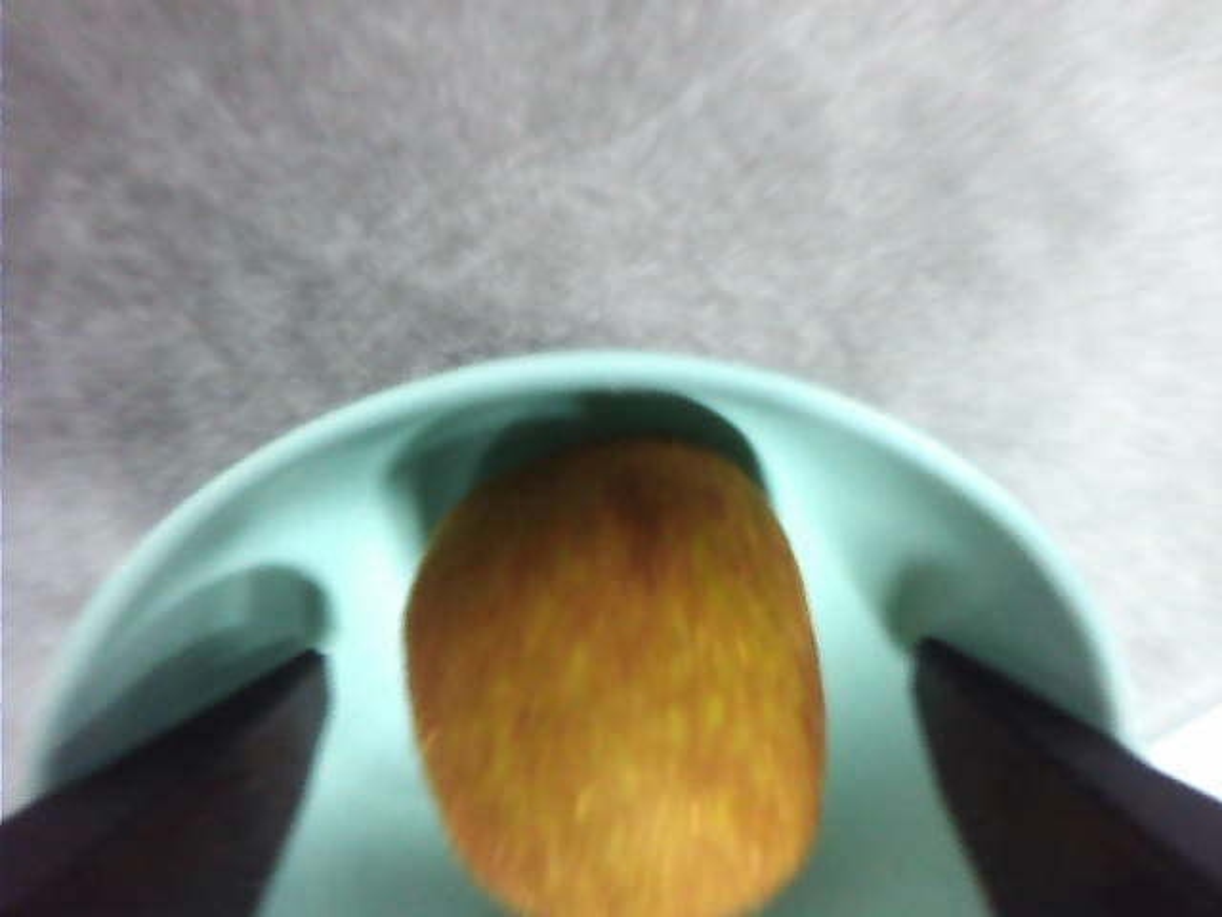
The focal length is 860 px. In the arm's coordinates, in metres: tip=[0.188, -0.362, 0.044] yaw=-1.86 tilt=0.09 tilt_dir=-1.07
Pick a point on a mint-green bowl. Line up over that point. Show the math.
Mint-green bowl: at (294, 553)
Where the gripper would land: (632, 668)
Gap right in the picture ≈ -0.044 m
Gap up in the picture ≈ 0.020 m
Picture right, in the arm's axes = (cos(yaw), sin(yaw)) = (cos(-1.86), sin(-1.86)) = (-0.285, -0.958)
Picture up, in the arm's axes = (-sin(yaw), cos(yaw)) = (0.958, -0.285)
Move = gap right * picture right + gap up * picture up = -0.044 * (-0.285, -0.958) + 0.020 * (0.958, -0.285) = (0.032, 0.036) m
Target = tip + move = (0.188, -0.362) + (0.032, 0.036) = (0.220, -0.326) m
Length of the move = sqrt(0.032^2 + 0.036^2) = 0.048 m
Lined up before moving (within 0.02 m)? 0.048 >= 0.02, so no
